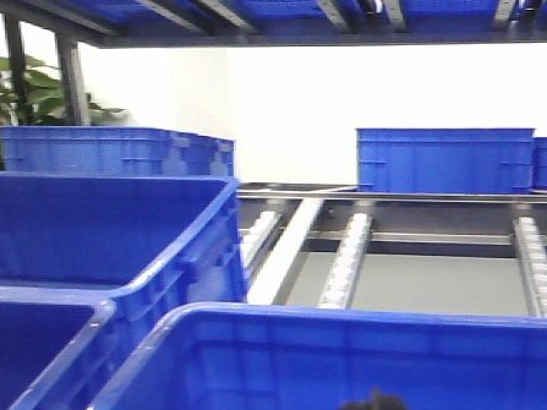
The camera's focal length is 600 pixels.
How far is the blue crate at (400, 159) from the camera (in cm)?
146.5
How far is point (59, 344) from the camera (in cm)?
52.5
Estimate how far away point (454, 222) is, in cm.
114.6
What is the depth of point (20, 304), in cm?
51.0
